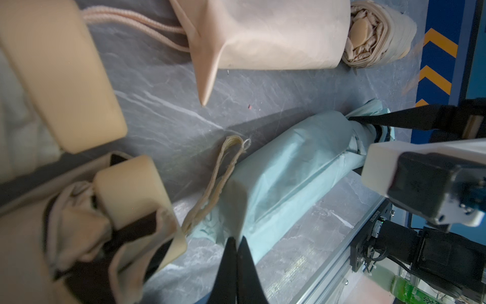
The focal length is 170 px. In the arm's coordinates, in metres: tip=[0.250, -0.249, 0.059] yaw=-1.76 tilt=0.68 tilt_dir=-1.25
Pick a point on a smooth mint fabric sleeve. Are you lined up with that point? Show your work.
Smooth mint fabric sleeve: pixel (307, 169)
Spot straight below the gripper: (204, 211)
Gap right in the picture ≈ 0.072 m
Gap up in the picture ≈ 0.028 m
Picture right, in the arm's axes = (cos(yaw), sin(yaw)) = (cos(-1.76), sin(-1.76)) = (-0.188, -0.982)
Picture up, in the arm's axes = (-sin(yaw), cos(yaw)) = (0.982, -0.188)
Move = gap right · picture right + gap up · picture up = 0.072 · (-0.188, -0.982) + 0.028 · (0.982, -0.188) = (0.014, -0.076) m
Goal = tip + move = (0.250, -0.249) + (0.014, -0.076) = (0.264, -0.325) m
Distance to move = √(0.014² + (-0.076)²) = 0.077 m
Lined up (within 0.02 m)? 0.077 ≥ 0.02, so no
